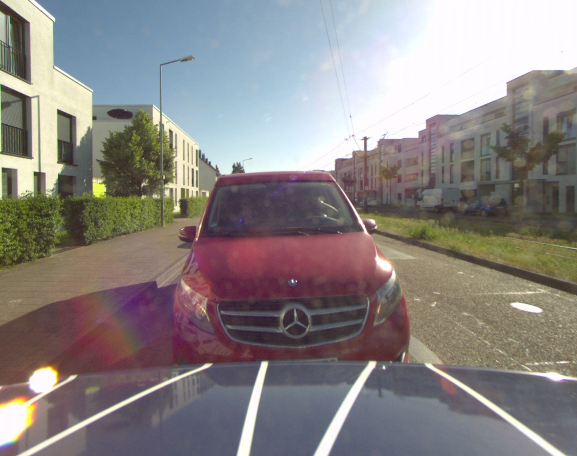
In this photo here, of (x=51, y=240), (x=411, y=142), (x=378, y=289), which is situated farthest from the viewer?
(x=411, y=142)

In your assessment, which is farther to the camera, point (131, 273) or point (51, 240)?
point (51, 240)

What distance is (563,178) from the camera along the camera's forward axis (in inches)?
1115

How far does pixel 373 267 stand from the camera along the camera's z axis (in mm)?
2929

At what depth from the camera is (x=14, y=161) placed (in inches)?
414

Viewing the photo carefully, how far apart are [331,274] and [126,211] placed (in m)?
11.6

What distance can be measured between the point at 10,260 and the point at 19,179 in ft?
21.1

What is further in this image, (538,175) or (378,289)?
(538,175)

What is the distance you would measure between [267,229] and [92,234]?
22.2ft

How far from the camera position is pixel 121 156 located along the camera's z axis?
1562 centimetres

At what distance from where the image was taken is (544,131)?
2975 cm

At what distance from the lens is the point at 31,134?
1125 cm

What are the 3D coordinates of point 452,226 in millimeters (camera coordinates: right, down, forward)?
(8144, -136, 16806)

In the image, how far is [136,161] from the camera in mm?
15137

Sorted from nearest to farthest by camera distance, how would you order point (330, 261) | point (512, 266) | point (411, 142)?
1. point (330, 261)
2. point (512, 266)
3. point (411, 142)

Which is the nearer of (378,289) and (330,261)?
(378,289)

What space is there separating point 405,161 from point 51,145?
187 ft

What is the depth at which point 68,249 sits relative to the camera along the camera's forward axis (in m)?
9.34

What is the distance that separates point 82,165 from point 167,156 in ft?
13.9

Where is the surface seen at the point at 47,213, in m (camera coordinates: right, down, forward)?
(-5.75, -0.35, 7.13)

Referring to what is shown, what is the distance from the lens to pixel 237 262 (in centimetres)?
268

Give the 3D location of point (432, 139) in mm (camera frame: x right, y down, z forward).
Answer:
(21192, -13299, 48588)

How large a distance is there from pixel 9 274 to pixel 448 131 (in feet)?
167
